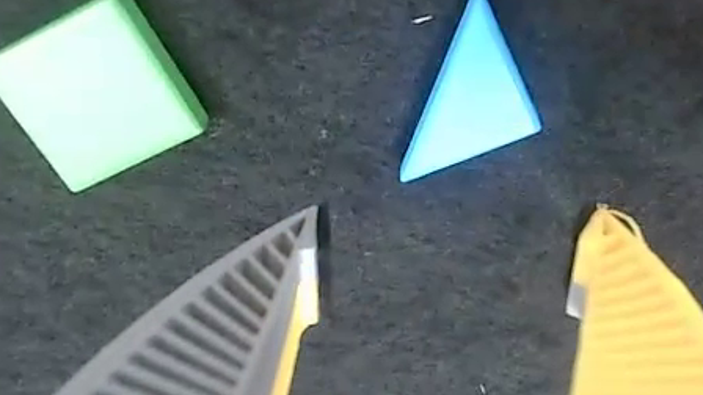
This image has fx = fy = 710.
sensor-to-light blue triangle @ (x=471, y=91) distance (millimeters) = 157
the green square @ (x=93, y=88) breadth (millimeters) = 37
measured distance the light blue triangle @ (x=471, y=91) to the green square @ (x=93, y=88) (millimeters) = 83
